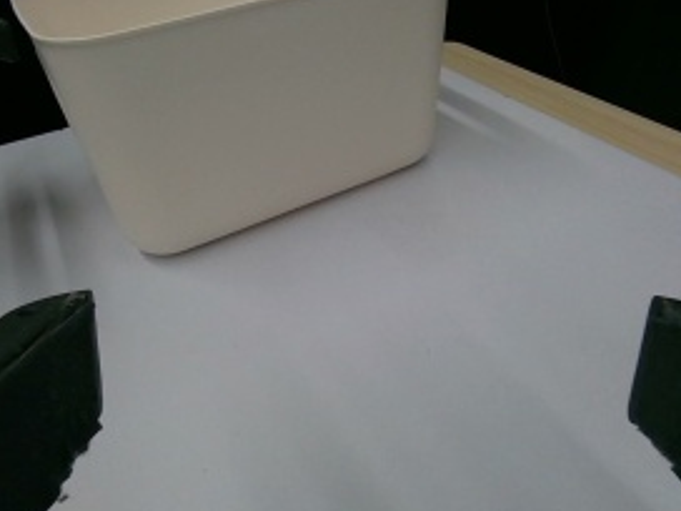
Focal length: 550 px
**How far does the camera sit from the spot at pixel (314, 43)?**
Approximately 313 mm

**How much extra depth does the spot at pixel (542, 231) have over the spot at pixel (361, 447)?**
Approximately 110 mm

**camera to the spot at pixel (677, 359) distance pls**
Approximately 73 mm

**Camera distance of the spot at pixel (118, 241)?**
Approximately 372 mm

